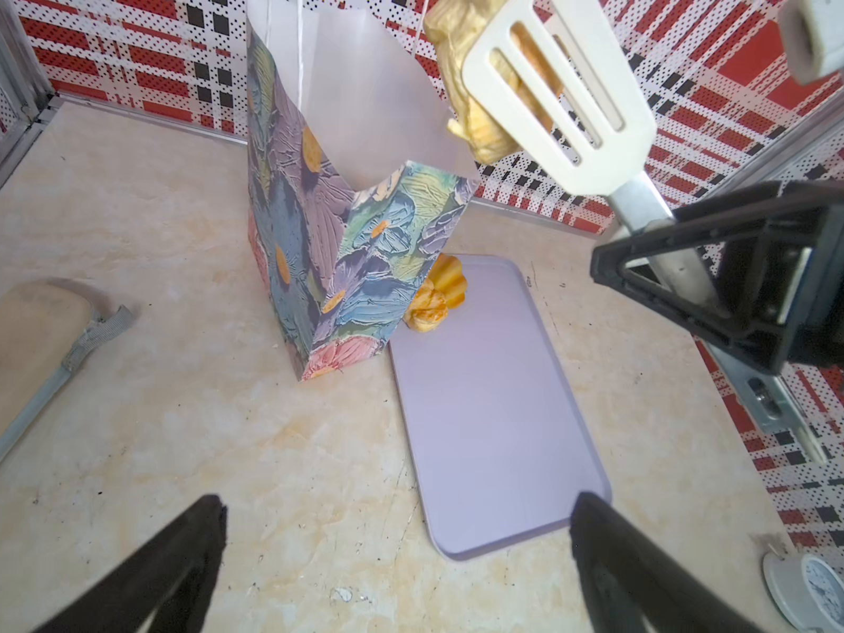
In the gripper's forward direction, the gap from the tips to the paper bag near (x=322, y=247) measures 18.2 cm.
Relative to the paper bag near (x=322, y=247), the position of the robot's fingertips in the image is lower.
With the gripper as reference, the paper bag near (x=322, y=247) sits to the left.
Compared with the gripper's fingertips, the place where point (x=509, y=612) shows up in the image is lower.
